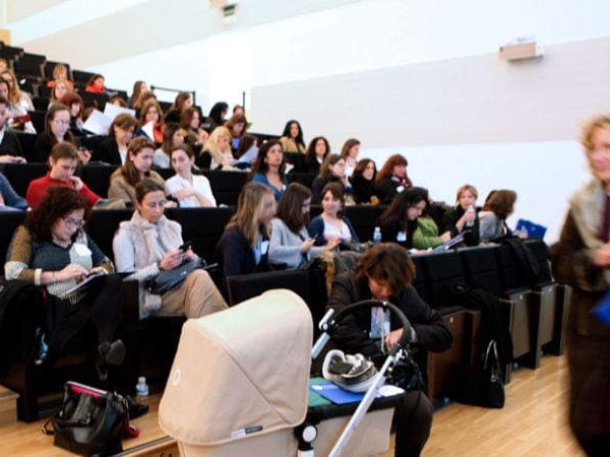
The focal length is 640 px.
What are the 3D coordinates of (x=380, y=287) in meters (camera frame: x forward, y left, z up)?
(2.92, -0.34, -0.27)

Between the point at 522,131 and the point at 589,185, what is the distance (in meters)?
5.50

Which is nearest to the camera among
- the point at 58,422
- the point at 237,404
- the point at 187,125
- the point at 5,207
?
the point at 237,404

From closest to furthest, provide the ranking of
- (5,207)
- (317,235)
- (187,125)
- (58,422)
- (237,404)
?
1. (237,404)
2. (58,422)
3. (5,207)
4. (317,235)
5. (187,125)

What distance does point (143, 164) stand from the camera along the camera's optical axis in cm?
432

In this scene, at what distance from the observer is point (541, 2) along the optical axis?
275 inches

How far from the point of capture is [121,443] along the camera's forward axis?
259 cm

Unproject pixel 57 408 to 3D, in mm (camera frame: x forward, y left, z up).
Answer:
(2911, 1147, -836)

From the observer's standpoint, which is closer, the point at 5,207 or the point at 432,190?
the point at 5,207

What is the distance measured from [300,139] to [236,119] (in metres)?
1.21

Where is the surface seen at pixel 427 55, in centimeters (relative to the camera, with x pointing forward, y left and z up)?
(802, -152, 216)

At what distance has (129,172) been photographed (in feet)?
14.2

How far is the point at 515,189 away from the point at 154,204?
498 cm

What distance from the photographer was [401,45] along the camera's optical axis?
27.1 feet

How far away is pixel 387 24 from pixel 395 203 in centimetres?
388

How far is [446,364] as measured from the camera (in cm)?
375

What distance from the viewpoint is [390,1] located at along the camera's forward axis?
8285 mm

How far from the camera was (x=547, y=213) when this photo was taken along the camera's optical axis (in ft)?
23.1

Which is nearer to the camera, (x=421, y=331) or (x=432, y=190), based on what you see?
(x=421, y=331)

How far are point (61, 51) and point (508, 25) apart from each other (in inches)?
378

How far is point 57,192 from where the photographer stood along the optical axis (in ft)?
9.99

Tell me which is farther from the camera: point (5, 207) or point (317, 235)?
point (317, 235)

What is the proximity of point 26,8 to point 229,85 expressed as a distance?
6406mm
